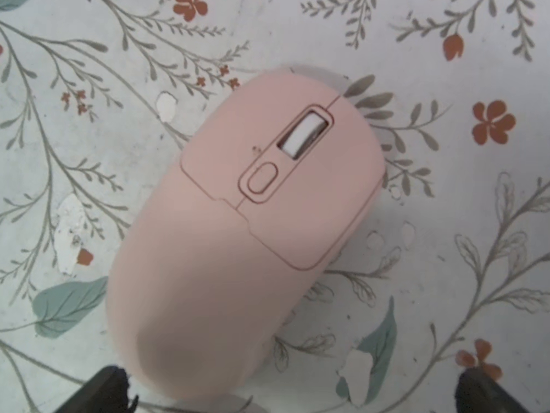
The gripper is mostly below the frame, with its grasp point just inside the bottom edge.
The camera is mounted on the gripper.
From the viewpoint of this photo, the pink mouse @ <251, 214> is 10 centimetres away.
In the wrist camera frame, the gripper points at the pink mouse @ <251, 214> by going up.
